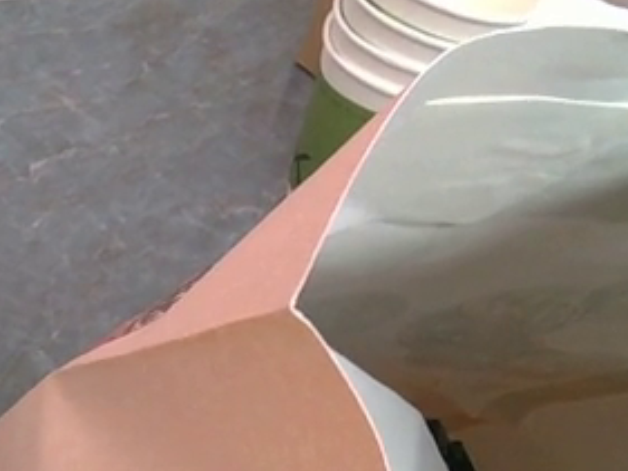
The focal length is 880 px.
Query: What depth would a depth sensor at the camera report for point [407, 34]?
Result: 0.406 meters.
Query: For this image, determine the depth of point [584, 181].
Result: 0.133 meters.
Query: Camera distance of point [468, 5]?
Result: 0.409 meters.
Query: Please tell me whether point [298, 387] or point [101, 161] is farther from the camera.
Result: Point [101, 161].
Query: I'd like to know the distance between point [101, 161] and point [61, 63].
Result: 0.090 meters.
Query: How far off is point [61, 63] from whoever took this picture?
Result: 0.546 meters.
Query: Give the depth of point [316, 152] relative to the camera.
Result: 0.475 meters.
